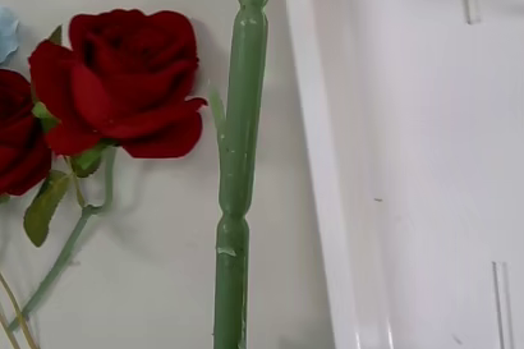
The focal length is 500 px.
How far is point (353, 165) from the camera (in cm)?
22.6
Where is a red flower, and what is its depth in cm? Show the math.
Location: (134, 81)
Edge pixels: (33, 84), (193, 84)
Apparent size = 193 − 33 = 160 px
Real size ≈ 8.2 cm
Distance from the camera = focal length × real size ÷ apparent size = 500 × 8.2 ÷ 160 = 25.6 cm
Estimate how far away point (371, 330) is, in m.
0.229
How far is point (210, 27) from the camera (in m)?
0.279
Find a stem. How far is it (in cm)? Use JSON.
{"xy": [65, 255], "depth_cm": 37.6}
